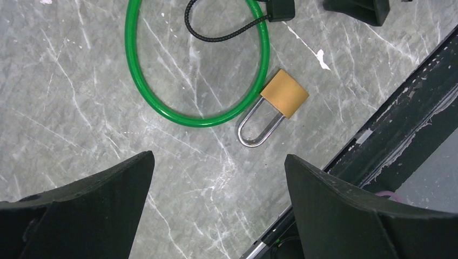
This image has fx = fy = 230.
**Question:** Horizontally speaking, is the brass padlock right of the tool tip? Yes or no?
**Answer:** Yes

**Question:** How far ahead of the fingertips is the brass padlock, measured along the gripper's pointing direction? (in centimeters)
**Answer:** 16.1 centimeters

